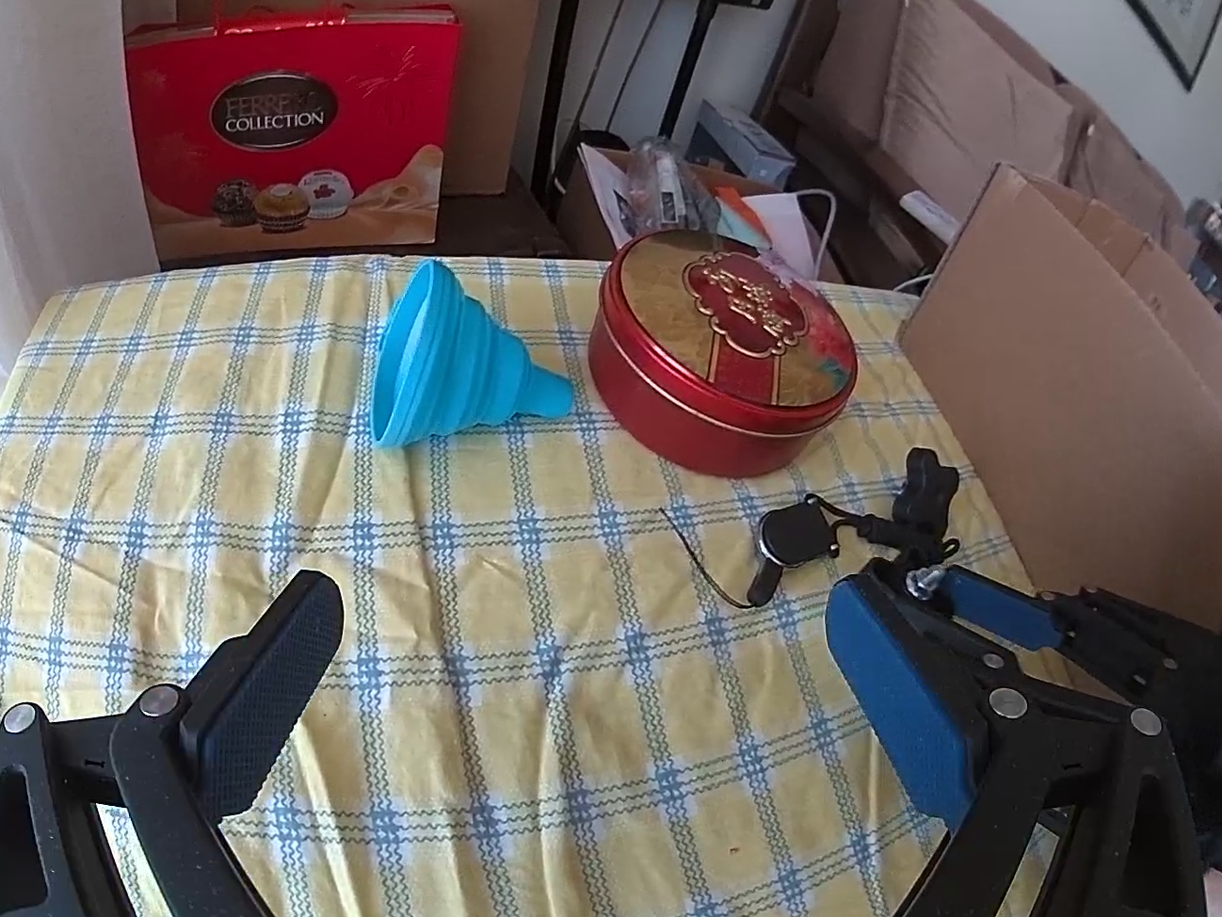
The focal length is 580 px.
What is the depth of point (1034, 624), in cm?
15.5
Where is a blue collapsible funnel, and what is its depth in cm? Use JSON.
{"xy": [454, 371], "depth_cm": 18.5}
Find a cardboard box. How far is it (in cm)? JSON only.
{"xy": [1008, 332], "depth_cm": 24.5}
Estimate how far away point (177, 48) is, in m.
0.319
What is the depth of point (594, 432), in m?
0.231
